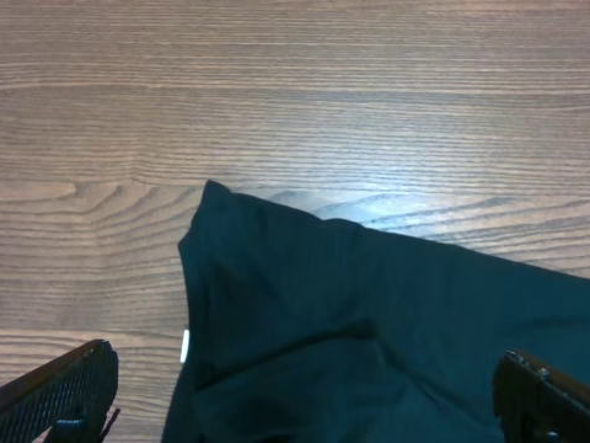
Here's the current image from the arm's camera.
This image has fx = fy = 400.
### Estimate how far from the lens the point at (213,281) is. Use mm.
331 mm

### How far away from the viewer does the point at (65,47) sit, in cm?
36.4 cm

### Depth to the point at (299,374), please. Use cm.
32.0 cm

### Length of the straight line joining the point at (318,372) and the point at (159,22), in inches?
13.3 in

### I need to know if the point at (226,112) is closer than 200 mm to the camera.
nope

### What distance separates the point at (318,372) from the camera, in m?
0.320 m

